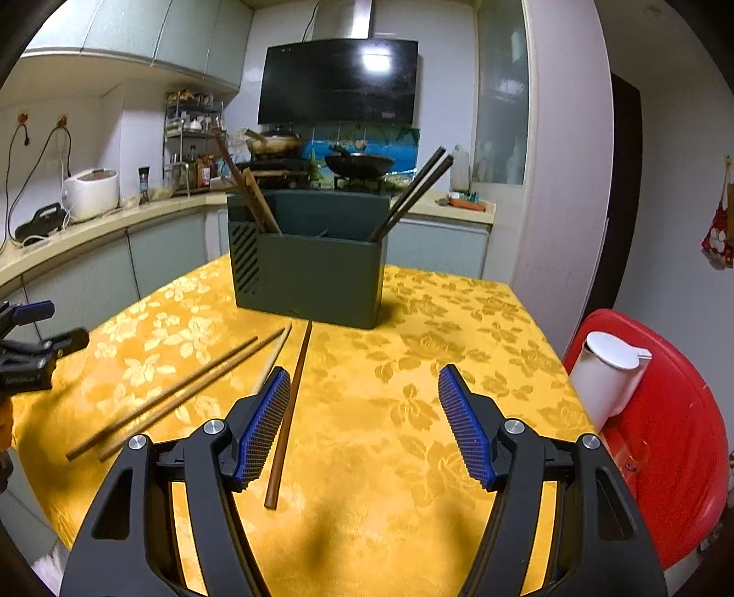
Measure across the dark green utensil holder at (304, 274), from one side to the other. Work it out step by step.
True size: about 16.8 cm
Opposite edges: (298, 317), (309, 190)
Size in pixels = sqrt((309 - 298)^2 + (317 - 190)^2) = 127 px
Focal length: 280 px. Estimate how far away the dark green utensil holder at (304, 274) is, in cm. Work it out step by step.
Distance = focal length * true size / size in pixels = 280 * 16.8 / 127 = 37.0 cm
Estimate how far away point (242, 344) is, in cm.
30.6
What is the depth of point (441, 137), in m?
1.30
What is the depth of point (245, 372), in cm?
26.4
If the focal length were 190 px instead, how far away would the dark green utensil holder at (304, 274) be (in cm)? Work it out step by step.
Distance = focal length * true size / size in pixels = 190 * 16.8 / 127 = 25.1 cm
